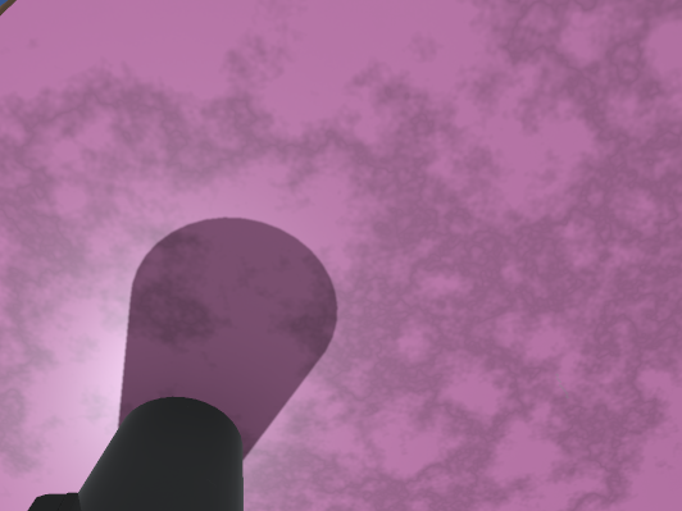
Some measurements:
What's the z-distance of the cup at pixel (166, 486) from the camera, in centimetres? 22.5
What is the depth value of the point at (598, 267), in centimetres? 24.9
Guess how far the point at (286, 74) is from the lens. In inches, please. 8.7
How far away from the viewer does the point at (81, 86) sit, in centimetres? 22.2
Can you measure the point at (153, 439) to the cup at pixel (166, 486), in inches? 1.0
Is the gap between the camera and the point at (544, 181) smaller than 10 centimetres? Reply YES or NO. NO
